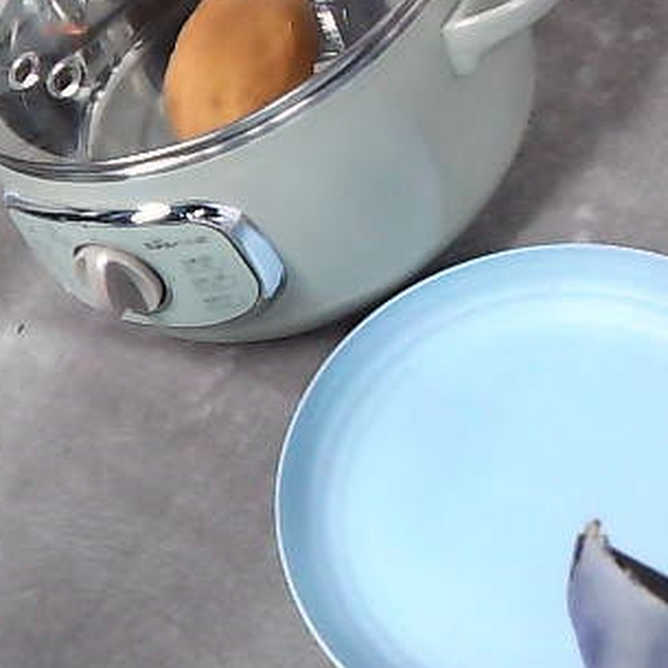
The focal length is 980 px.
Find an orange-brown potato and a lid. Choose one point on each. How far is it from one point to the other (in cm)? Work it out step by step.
Orange-brown potato: at (248, 44), depth ≈ 41.2 cm
Lid: at (53, 38), depth ≈ 46.2 cm
Gap across the image ≈ 9.2 cm
Depth gap = 46.2 − 41.2 = 5.0 cm
Distance = √(gap across the image² + depth gap²) = √(9.2² + 5.0²) = 10.5 cm
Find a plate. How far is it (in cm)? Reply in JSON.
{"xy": [535, 393], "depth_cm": 39.2}
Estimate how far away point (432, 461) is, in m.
0.395
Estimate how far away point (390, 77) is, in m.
0.341
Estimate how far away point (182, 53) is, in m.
0.426
